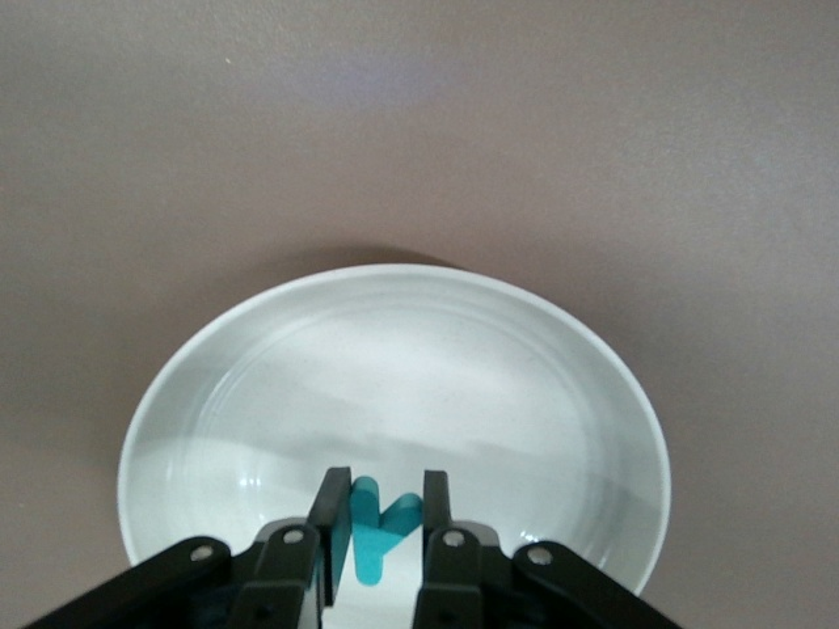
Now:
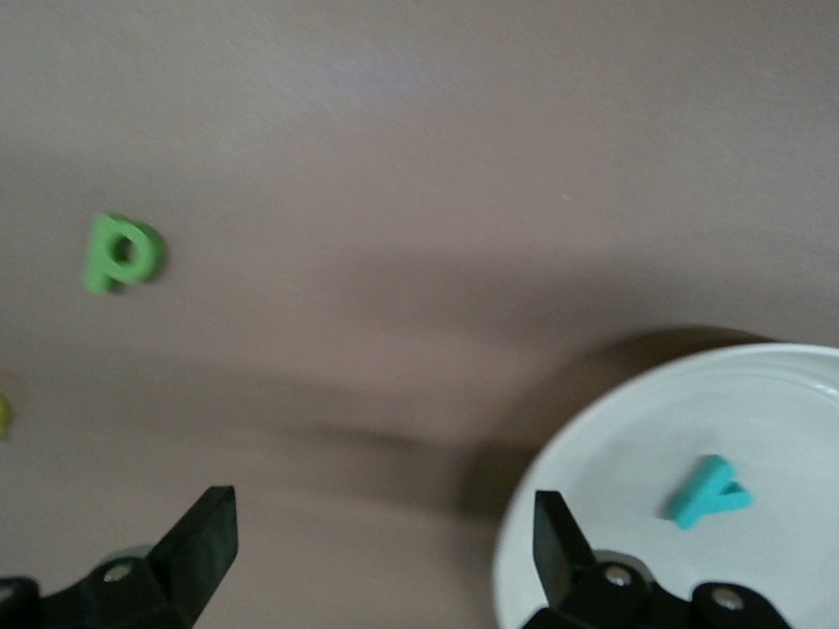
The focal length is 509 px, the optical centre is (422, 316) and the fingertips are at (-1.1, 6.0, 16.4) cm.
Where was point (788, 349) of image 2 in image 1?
[457, 275]
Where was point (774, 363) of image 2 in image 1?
[437, 291]
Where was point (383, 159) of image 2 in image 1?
out of view
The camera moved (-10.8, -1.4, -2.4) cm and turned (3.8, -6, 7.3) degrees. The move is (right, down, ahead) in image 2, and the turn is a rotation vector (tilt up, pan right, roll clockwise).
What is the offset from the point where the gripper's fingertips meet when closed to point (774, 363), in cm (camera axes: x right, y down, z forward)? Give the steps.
Same point in image 1: (437, 291)
Lens distortion: small
Corrected for the turn = (437, 291) rotated by (-3.8, 6, -7.3) degrees = (489, 320)
Shift in x = 489 − 774 = -285 px
Pixels from centre = 489 − 422 = 67 px
Depth = (focal length × move right − pixels from centre × move ahead) / shift = (509 × (-10.8) − 67 × (-2.4)) / (-285) = (-5497.2 − (-160.8)) / (-285) = -5336.4 / (-285) = 18.7 cm
Right of the camera ≈ 13.1 cm
Down from the camera ≈ 1.8 cm
From the fingertips = (right, down, depth) − fingertips = (13.1, 1.8, 18.7) − (-1.1, 6.0, 16.4) = (14.2, -4.2, 2.3) cm
Would closing now pinch that exact spot? no
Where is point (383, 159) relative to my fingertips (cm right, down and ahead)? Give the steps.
Same point in image 1: out of view, so can't triangulate
Depth ≈ 19.3 cm
Right of the camera = (x − centre x) × depth / focal length = (383 − 422) × 19.3 / 509 = -1.5 cm
Down from the camera = (y − centre y) × depth / focal length = (159 − 316) × 19.3 / 509 = -6.0 cm
From the fingertips = (right, down, depth) − fingertips = (-1.5, -6.0, 19.3) − (-1.1, 6.0, 16.4) = (-0.4, -12.0, 2.9) cm
Would closing now pinch that exact spot? no
